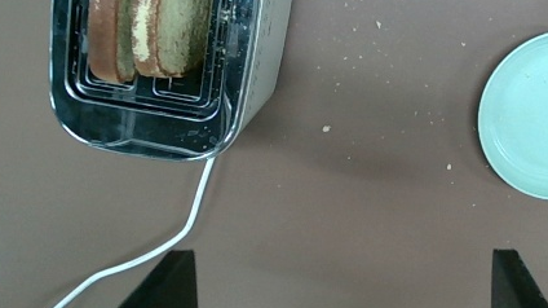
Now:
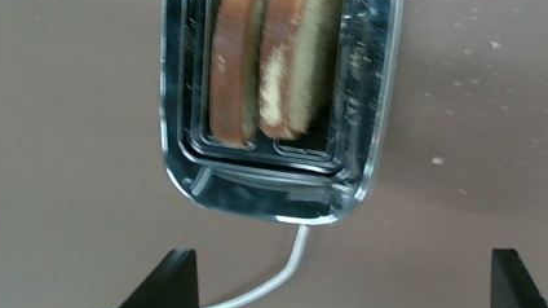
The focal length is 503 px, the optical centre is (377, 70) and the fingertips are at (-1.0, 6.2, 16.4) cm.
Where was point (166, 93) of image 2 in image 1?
[53, 37]
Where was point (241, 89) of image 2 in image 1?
[115, 29]
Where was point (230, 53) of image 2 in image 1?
out of view
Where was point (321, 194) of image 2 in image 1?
[194, 134]
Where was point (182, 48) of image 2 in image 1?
out of view
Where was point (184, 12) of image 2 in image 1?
out of view
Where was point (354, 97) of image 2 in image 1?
[224, 47]
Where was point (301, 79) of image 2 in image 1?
[176, 27]
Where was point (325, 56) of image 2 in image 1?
[205, 14]
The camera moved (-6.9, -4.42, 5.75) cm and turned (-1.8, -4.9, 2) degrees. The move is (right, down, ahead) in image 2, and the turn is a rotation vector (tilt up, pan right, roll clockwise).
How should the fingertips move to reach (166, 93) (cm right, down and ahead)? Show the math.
Same point in image 1: (53, 37)
Lens distortion: small
Corrected for the turn = (53, 37) rotated by (1.8, 4.9, -2) degrees = (109, 33)
Shift in y = 33 - 93 = -60 px
Pixels from centre = 33 - 70 = -37 px
Depth = (focal length * move down - pixels from centre * move ahead) / shift = (503 * (-4.42) - (-37) * 5.75) / (-60) = (-2223.26 - (-212.75)) / (-60) = -2010.51 / (-60) = 33.5 cm
Right of the camera ~ -14.2 cm
Down from the camera ~ 1.6 cm
From the fingertips = (right, down, depth) - fingertips = (-14.2, 1.6, 33.5) - (-1.0, 6.2, 16.4) = (-13.2, -4.6, 17.1) cm
Would the fingertips close on that exact spot? no
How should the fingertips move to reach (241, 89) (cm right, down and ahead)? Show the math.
Same point in image 1: (115, 29)
Lens distortion: small
Corrected for the turn = (115, 29) rotated by (1.8, 4.9, -2) degrees = (165, 23)
Shift in x = 165 - 241 = -76 px
Pixels from centre = 165 - 377 = -212 px
Depth = (focal length * move right - pixels from centre * move ahead) / shift = (503 * (-6.9) - (-212) * 5.75) / (-76) = (-3470.7 - (-1219)) / (-76) = -2251.7 / (-76) = 29.6 cm
Right of the camera = (x - centre x) * depth / focal length = (241 - 377) * 29.6 / 503 = -8.0 cm
Down from the camera = (y - centre y) * depth / focal length = (89 - 70) * 29.6 / 503 = 1.1 cm
From the fingertips = (right, down, depth) - fingertips = (-8.0, 1.1, 29.6) - (-1.0, 6.2, 16.4) = (-7.0, -5.1, 13.2) cm
Would the fingertips close on that exact spot? no
